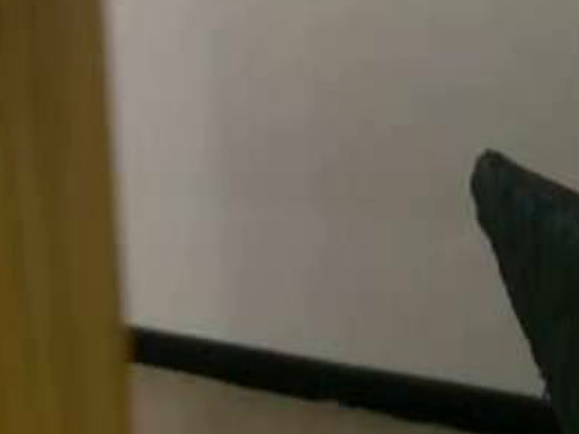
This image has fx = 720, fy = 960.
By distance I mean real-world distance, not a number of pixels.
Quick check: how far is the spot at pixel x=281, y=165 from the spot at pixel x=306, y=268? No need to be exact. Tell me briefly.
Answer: Around 12 cm.
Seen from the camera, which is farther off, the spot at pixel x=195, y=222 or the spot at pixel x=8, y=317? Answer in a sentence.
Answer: The spot at pixel x=195, y=222 is further.
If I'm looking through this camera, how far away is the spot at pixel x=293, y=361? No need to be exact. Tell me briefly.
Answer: Roughly 113 cm.
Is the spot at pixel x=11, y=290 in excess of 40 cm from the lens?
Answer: yep
